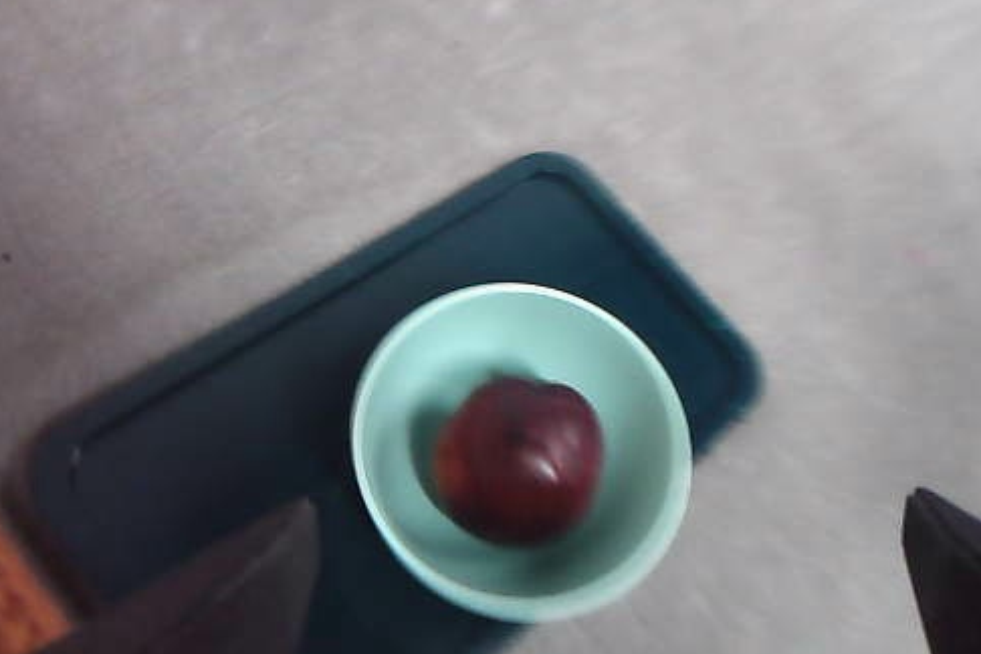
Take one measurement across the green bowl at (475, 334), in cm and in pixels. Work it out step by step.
Actual size ≈ 12.7 cm
Edges: (444, 295), (600, 607)
Apparent size = √((600 − 444)² + (607 − 295)²) = 349 px
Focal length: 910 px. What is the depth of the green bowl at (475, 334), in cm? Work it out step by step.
Distance from the camera = focal length × actual size / apparent size = 910 × 12.7 / 349 = 33.1 cm
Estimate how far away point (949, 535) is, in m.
0.106
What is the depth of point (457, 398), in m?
0.378
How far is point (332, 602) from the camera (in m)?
0.331
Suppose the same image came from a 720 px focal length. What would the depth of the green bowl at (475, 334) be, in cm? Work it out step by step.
Distance from the camera = focal length × actual size / apparent size = 720 × 12.7 / 349 = 26.2 cm
